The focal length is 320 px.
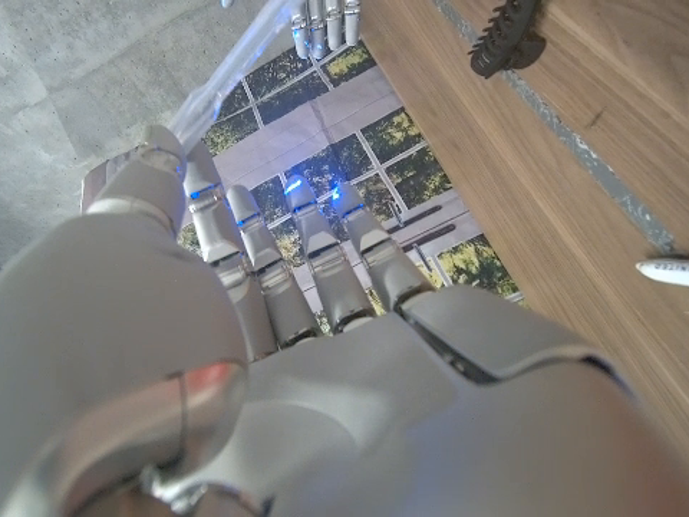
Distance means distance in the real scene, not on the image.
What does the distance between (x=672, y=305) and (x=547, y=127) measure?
18.6 cm

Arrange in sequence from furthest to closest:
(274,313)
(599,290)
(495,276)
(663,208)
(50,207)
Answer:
(50,207), (495,276), (599,290), (663,208), (274,313)

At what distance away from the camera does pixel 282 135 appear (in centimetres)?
79.5

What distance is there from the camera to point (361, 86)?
0.81 metres

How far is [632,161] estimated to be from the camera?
0.31 m

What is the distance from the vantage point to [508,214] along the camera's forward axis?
51.4 centimetres

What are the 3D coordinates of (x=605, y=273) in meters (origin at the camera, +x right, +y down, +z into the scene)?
(0.266, 0.015, 0.383)

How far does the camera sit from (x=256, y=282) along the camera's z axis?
0.421 feet

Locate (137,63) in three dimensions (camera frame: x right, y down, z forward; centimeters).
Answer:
(-54.7, -47.1, 77.9)

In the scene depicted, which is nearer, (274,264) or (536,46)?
(274,264)

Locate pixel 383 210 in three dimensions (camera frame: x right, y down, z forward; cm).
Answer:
(7.3, -8.8, 66.5)

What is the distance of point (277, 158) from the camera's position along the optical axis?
2.522 ft

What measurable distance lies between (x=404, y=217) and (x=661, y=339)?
1.247 feet

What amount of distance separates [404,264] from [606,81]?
29.1cm

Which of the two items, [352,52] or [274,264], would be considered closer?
[274,264]

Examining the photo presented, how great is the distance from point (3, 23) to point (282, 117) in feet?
2.08

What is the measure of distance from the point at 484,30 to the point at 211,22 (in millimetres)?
730

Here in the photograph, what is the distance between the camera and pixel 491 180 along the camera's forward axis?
52.1 centimetres

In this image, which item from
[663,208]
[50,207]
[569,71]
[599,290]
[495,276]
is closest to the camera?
[663,208]

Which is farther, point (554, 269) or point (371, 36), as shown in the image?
point (371, 36)

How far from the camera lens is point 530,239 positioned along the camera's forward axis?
1.598 feet

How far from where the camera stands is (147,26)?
73.2 centimetres

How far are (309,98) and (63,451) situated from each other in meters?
0.89
